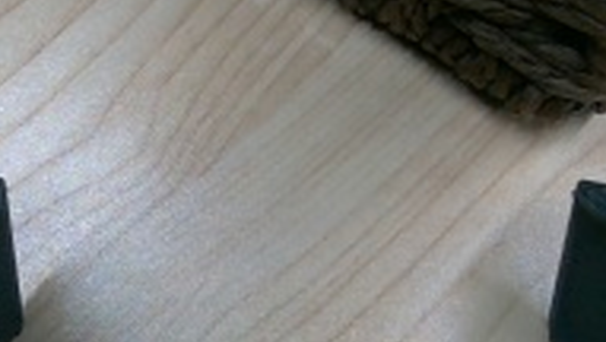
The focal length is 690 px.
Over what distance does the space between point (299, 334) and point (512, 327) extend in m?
0.033

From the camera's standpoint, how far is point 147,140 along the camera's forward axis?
0.116 meters

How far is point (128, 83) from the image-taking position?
12.1 centimetres

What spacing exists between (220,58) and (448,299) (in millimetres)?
58

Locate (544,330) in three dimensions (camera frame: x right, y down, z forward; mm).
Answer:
(37, 25, 107)

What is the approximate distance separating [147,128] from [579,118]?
7.6 cm

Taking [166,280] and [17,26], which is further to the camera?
[17,26]

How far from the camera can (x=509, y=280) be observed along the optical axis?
4.35 inches

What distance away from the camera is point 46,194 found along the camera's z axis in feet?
0.358

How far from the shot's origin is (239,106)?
0.399 feet

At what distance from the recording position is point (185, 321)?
0.101 m

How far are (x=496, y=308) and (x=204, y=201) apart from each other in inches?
1.92

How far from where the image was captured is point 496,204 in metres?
0.117

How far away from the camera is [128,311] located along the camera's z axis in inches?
3.97

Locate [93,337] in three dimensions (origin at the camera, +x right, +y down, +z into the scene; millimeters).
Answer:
(-31, 25, 98)

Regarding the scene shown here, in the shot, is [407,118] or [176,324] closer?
[176,324]

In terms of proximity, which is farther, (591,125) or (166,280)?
(591,125)

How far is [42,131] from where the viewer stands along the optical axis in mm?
115

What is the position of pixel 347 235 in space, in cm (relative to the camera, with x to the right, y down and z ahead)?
(0.7, 1.1, 11.1)

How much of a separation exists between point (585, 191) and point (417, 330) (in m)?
0.031

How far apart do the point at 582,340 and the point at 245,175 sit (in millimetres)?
56
